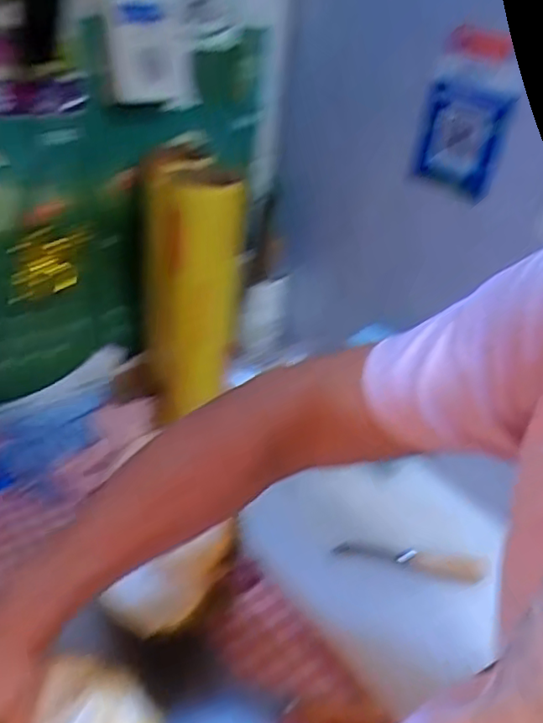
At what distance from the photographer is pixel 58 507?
0.794m

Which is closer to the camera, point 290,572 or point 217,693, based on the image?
point 217,693

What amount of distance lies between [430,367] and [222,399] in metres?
0.169

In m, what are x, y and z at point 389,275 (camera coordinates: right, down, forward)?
(0.233, -0.169, 1.167)

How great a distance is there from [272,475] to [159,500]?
8.7 cm

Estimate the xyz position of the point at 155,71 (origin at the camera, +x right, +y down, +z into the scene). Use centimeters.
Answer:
(-14.5, -36.3, 74.1)

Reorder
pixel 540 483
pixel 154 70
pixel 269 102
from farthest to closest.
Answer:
pixel 269 102
pixel 154 70
pixel 540 483

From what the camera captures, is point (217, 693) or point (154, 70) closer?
point (217, 693)

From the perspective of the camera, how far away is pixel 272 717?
59.0 centimetres

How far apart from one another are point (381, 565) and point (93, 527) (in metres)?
0.427

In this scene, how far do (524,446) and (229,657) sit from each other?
0.457 m

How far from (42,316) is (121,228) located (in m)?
0.178

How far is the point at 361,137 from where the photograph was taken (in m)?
1.068

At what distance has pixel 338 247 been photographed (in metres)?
1.101

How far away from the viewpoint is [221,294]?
829 millimetres

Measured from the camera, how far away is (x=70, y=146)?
78.5 centimetres

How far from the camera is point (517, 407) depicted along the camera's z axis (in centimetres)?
31.6

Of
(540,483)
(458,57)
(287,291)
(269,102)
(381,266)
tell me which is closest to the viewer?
(540,483)

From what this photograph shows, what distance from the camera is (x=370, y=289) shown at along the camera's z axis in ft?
3.775

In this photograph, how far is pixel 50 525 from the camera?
77.4 cm

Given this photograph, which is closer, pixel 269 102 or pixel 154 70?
pixel 154 70

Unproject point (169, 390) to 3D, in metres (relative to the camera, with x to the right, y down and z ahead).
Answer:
(-0.161, 0.046, 0.933)

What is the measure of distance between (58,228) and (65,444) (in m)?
0.312
